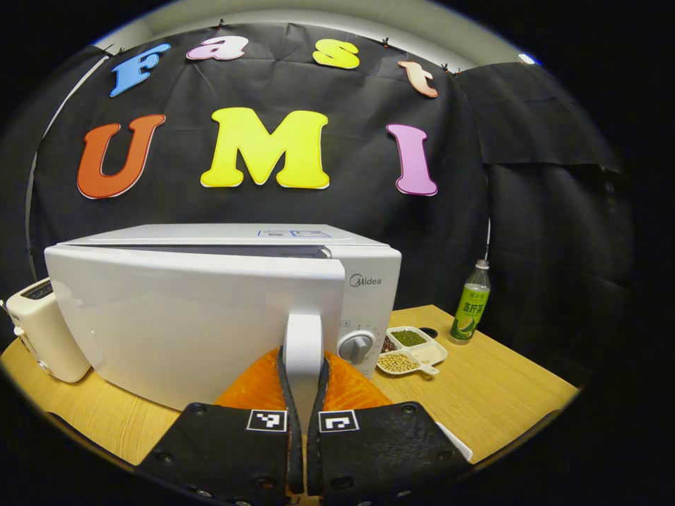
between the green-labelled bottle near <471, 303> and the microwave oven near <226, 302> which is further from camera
The green-labelled bottle
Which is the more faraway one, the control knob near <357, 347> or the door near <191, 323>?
The control knob
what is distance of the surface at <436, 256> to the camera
72.0 cm
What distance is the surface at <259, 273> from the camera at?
11.6 cm
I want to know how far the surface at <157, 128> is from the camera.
36.0 cm
